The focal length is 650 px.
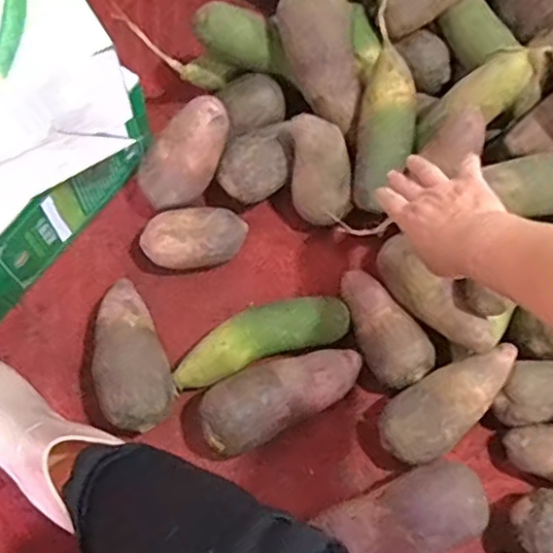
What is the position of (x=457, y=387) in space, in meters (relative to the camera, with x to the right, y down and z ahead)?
(0.178, 0.110, 0.642)

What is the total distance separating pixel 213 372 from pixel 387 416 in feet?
0.614

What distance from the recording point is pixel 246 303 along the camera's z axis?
762 mm

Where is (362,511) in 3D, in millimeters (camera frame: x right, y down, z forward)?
(84, 228, 618)

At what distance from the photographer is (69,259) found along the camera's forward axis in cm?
76.6

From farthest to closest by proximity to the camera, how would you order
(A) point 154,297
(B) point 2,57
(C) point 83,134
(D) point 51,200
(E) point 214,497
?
(A) point 154,297 > (D) point 51,200 > (C) point 83,134 > (B) point 2,57 > (E) point 214,497

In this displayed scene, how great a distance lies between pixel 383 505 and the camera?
0.618 m

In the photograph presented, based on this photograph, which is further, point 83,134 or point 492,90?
point 492,90

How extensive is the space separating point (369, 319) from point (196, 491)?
31.6cm

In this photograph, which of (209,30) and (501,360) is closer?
(501,360)

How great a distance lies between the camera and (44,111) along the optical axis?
536 millimetres

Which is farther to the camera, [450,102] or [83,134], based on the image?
[450,102]

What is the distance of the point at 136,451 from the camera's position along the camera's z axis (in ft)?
1.566

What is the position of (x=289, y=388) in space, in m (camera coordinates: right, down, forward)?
(0.013, 0.114, 0.655)

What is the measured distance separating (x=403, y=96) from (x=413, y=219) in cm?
20.9

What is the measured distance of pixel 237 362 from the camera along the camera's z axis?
2.250 feet

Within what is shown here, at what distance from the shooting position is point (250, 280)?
0.763 m

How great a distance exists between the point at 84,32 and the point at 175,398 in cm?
37.0

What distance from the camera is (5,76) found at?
1.668 feet

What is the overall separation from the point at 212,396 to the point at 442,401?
8.96 inches

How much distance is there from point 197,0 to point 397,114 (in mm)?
343

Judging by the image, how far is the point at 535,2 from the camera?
0.765 meters

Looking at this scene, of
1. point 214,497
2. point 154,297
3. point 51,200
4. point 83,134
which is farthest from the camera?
point 154,297
